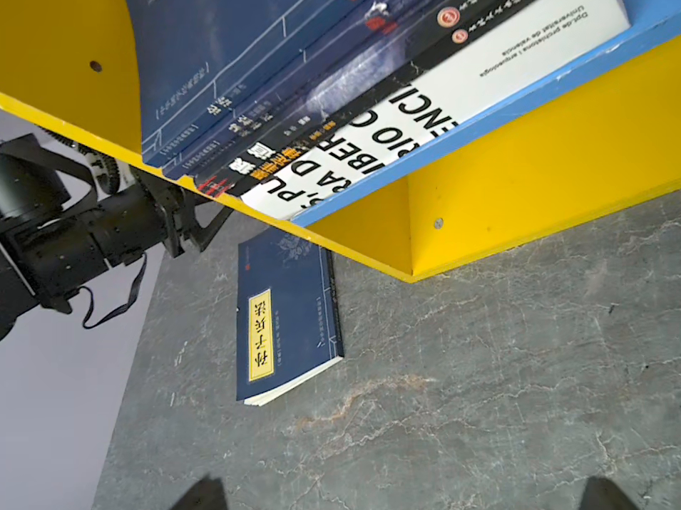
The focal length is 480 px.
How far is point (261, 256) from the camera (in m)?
0.563
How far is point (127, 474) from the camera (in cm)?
66.1
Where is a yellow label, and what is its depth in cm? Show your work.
Location: (258, 312)
Edge pixels: (260, 293), (261, 378)
Apparent span = √((261 - 260)² + (378 - 293)²) = 85 px
Physical span ≈ 8.7 cm
Distance from the camera = focal length · physical span / apparent span = 480 · 8.7 / 85 = 49.1 cm
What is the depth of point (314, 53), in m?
0.187
